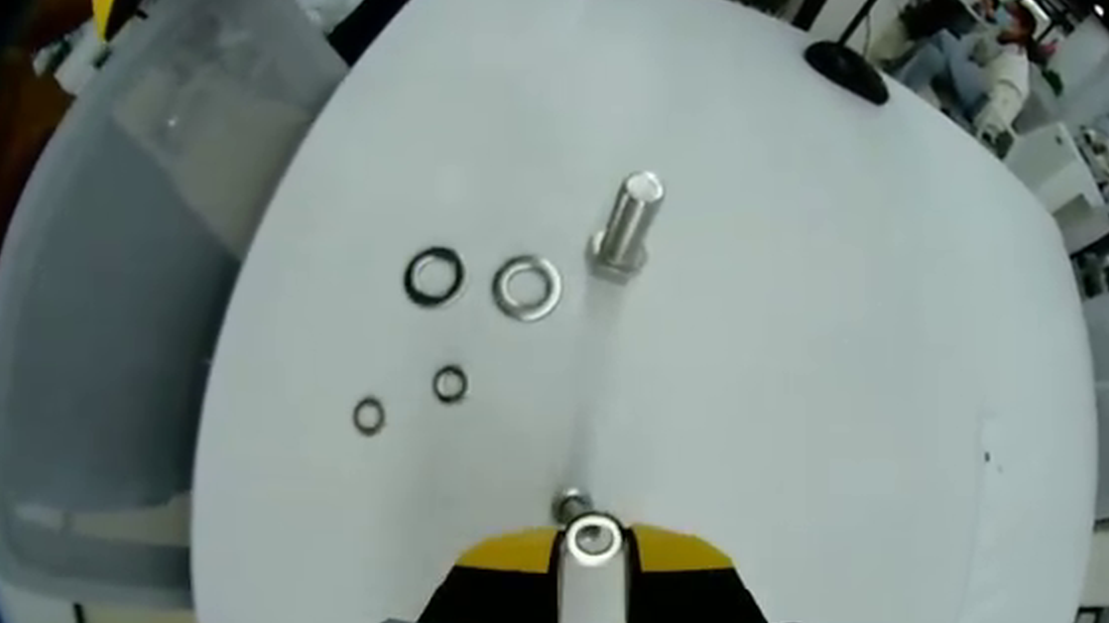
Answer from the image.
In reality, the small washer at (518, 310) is 3.6 centimeters wide.
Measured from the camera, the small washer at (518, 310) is 21.3 centimeters away.
